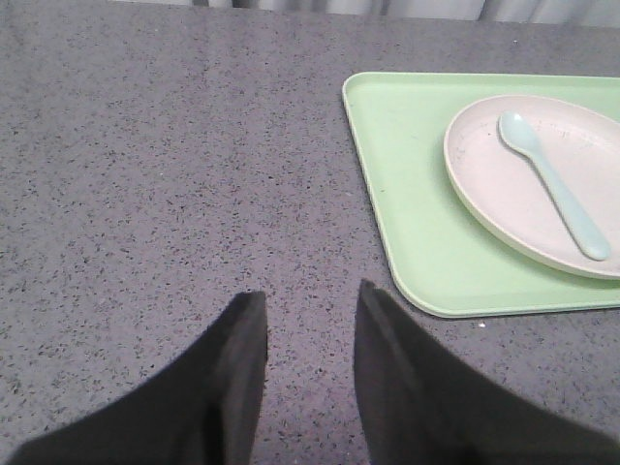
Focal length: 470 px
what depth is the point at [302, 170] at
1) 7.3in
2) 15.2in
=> 2
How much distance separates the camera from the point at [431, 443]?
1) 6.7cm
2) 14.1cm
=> 1
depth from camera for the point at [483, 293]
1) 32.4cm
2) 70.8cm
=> 1
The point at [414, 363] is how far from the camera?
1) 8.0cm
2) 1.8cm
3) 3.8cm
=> 1
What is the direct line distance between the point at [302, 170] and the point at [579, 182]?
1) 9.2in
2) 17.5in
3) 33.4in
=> 1
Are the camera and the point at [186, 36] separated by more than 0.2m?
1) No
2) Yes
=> 2
